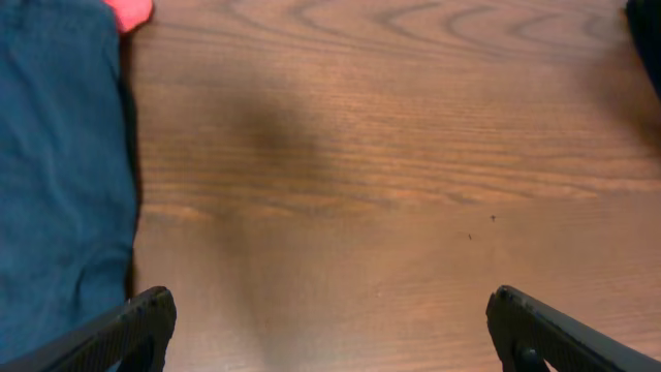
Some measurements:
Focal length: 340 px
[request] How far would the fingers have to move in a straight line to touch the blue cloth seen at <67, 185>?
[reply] roughly 28.0 cm
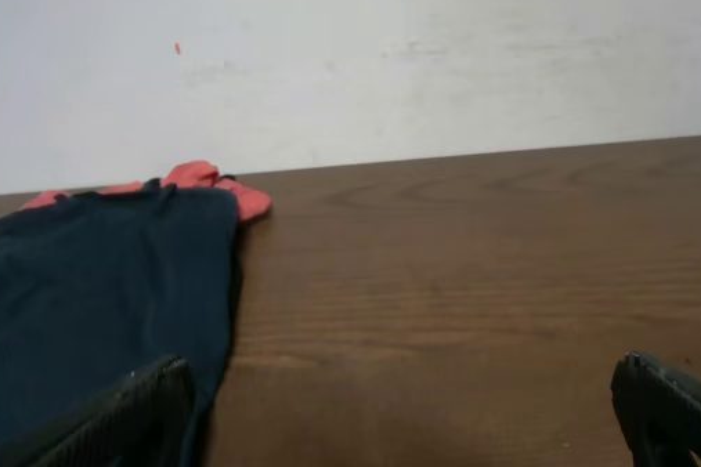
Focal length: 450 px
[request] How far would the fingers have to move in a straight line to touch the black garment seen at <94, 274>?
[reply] roughly 38.0 cm
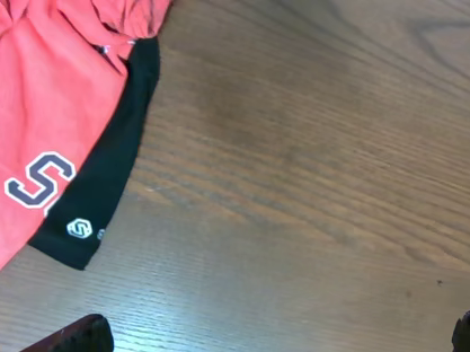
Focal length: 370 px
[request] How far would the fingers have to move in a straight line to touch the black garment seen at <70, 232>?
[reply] roughly 28.1 cm
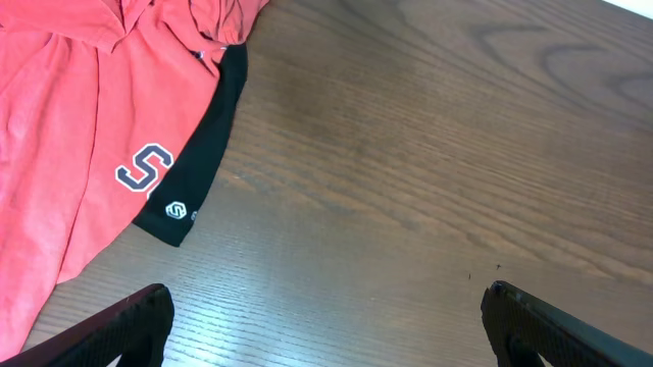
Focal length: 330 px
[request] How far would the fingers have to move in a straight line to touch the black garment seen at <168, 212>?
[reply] roughly 27.5 cm
